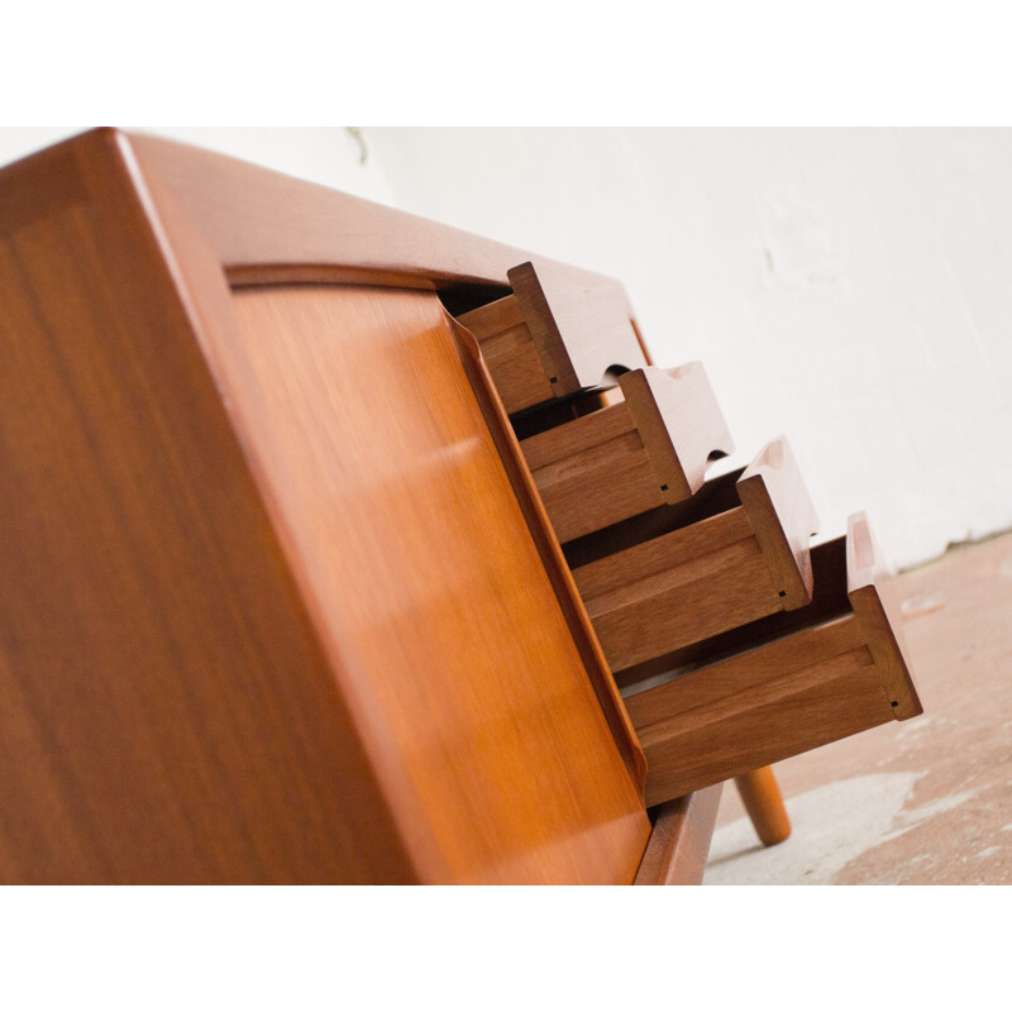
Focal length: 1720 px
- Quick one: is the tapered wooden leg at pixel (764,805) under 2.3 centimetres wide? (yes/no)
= No
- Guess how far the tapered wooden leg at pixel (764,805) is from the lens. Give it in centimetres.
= 185.1
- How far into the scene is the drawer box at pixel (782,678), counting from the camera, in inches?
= 49.2
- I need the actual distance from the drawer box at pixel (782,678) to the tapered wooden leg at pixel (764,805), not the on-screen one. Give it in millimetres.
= 638
